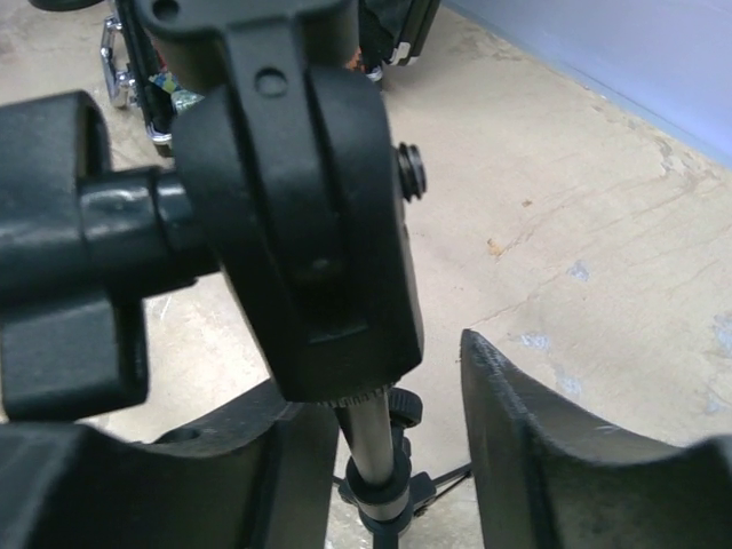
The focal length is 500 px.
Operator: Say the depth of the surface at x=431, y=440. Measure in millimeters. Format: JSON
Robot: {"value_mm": 307}
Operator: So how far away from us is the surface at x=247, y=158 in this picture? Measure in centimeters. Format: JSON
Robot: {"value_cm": 6.4}
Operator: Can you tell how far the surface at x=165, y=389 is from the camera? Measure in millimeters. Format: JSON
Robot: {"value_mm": 341}
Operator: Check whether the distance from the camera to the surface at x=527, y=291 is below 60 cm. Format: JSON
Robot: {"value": true}
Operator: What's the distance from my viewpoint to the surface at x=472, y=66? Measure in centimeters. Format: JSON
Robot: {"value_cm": 49.6}
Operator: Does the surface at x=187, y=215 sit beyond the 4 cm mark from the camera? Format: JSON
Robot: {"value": true}
